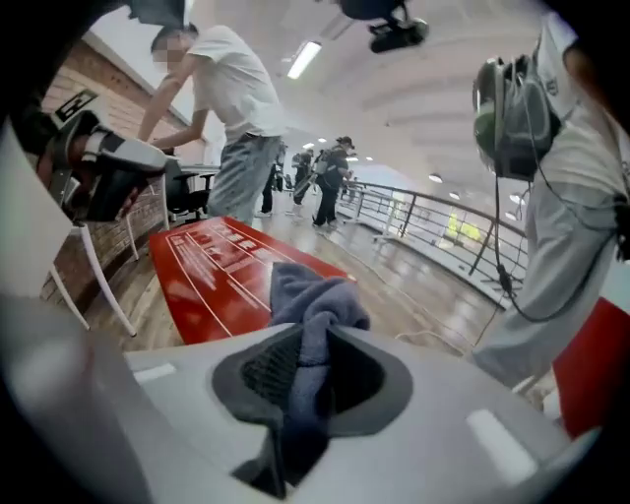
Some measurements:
How much extra depth does point column 370, row 116 have over point column 362, row 280? Tell me briefly.
Close to 1.87 m.
How much extra depth does point column 246, row 312 have over point column 206, row 366? Tell me briefly.
Close to 0.08 m.
Depth to point column 278, row 227, please. Tell me briefly.
Depth: 2.08 m.
